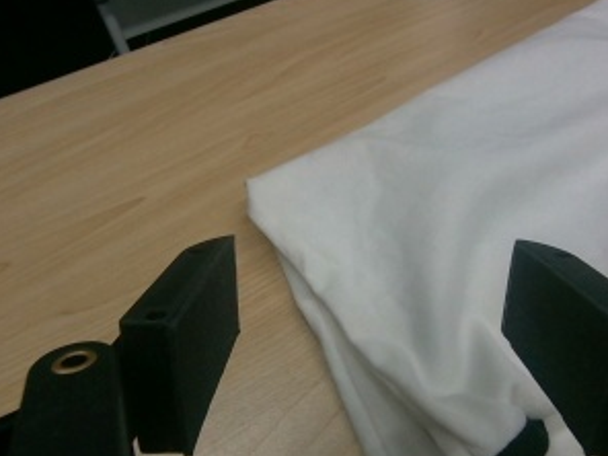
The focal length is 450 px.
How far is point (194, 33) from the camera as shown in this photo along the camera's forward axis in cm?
40.0

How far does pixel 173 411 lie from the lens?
7.2 cm

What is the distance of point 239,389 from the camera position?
165 mm

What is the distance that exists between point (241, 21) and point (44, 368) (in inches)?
15.70

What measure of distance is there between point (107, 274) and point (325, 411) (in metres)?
0.124

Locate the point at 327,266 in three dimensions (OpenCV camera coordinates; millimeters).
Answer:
(11, 17, 196)

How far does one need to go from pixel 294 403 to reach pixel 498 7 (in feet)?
1.173

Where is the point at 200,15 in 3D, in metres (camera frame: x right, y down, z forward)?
(-0.418, -0.863, 1.838)

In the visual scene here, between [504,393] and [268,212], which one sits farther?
[268,212]

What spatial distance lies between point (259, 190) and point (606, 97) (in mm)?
210

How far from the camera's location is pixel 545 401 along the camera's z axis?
140 millimetres

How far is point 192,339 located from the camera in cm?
7.6

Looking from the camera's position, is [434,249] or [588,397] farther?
[434,249]

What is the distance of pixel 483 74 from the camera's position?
0.265 meters

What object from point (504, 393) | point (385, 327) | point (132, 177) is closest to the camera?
point (504, 393)

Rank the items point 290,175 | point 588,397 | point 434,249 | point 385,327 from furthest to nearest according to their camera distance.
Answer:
1. point 290,175
2. point 434,249
3. point 385,327
4. point 588,397

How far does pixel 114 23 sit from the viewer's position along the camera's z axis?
1.568 meters

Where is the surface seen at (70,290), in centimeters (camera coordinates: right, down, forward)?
(-10.7, 2.9, 21.1)

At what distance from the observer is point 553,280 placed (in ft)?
0.266

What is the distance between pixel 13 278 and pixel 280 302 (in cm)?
13.5

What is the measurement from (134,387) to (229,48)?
348 millimetres

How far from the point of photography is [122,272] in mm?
215
